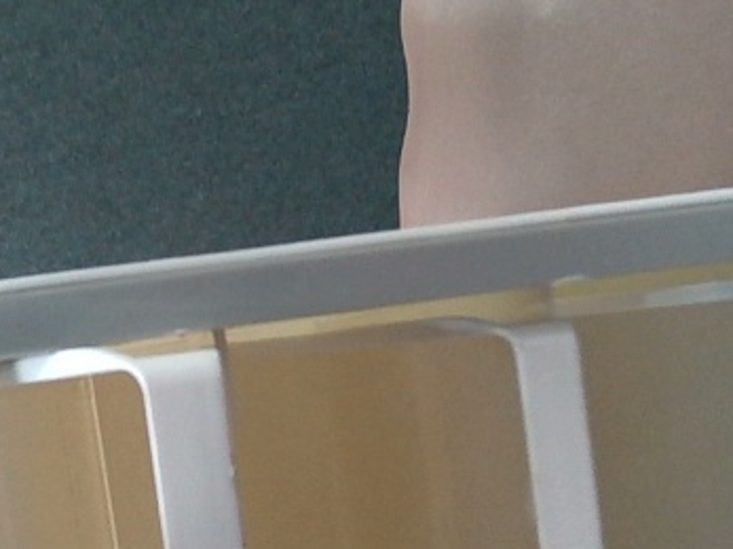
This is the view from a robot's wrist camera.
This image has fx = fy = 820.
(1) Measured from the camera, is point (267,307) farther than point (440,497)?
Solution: No.
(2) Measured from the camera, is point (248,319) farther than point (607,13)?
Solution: No.
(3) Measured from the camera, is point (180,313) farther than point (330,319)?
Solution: No.
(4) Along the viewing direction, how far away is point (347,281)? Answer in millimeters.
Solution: 138
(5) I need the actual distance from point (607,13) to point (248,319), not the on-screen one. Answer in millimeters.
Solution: 224
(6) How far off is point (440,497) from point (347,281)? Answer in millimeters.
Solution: 102
